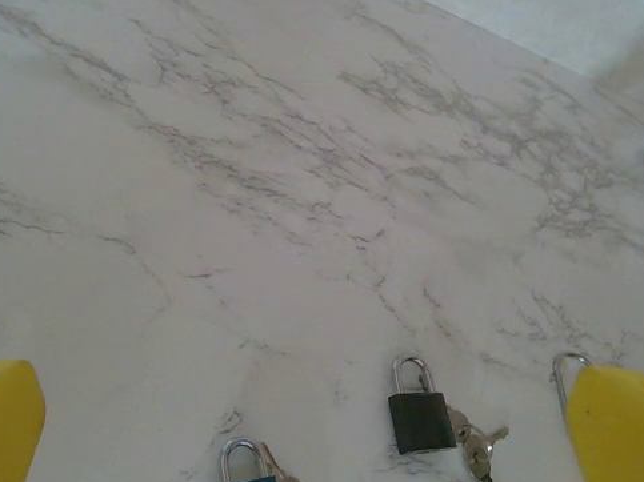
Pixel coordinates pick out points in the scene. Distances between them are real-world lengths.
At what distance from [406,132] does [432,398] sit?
211mm

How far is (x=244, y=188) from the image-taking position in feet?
0.981

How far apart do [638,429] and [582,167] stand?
49.9 cm

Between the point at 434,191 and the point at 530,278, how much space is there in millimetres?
95

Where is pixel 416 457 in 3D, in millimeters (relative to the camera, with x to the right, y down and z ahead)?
(47, 109, 267)

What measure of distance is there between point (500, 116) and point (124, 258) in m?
0.383

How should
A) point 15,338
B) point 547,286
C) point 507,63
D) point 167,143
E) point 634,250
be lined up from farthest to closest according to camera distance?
1. point 507,63
2. point 634,250
3. point 547,286
4. point 167,143
5. point 15,338

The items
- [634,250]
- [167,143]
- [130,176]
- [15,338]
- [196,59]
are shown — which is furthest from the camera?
[634,250]

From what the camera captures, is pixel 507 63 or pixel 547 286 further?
pixel 507 63

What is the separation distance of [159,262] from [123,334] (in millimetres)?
40

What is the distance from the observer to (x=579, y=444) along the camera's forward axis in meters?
0.097

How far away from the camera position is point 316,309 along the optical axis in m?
0.282

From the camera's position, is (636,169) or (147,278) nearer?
(147,278)

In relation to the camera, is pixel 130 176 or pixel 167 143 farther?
pixel 167 143

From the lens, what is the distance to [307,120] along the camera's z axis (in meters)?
0.355

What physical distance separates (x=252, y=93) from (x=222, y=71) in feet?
0.082

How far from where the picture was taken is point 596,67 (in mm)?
644

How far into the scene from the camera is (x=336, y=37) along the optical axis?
1.395 ft

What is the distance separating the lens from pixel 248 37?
37.0cm

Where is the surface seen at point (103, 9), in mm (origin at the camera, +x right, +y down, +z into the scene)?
(-137, -144, 315)

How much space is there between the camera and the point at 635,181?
0.568 meters

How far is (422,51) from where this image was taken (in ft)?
1.587

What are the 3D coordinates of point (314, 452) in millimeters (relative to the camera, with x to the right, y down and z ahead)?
(-4, 97, 241)
